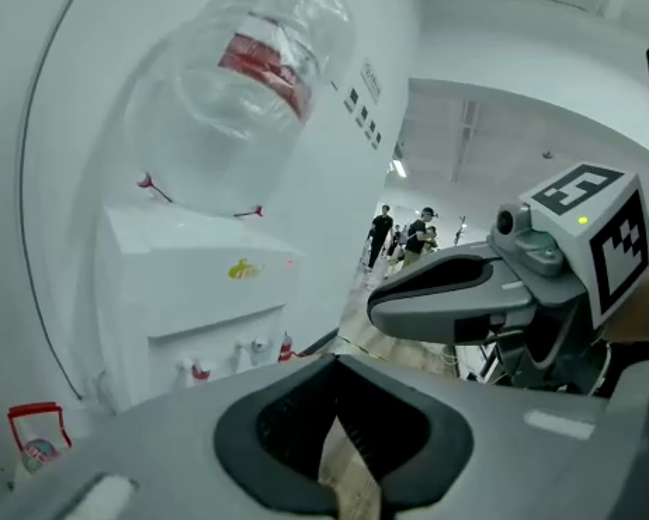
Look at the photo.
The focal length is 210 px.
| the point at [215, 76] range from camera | 19 cm |
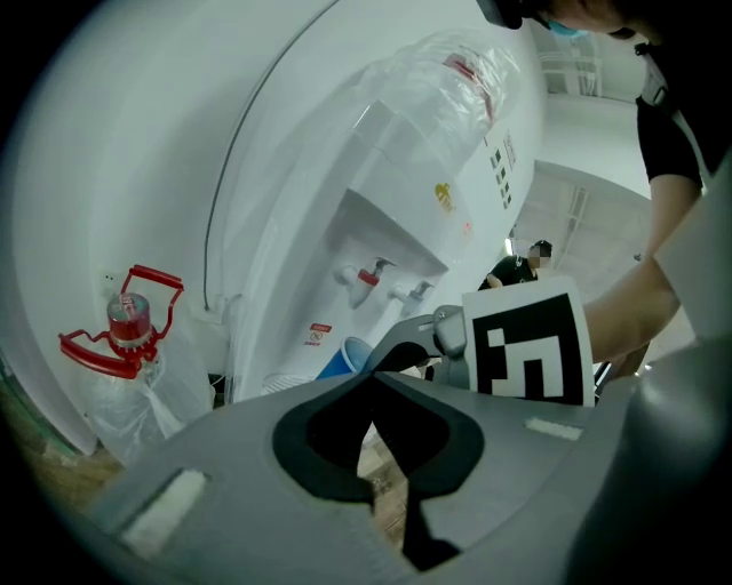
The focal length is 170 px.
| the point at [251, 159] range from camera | 25 cm |
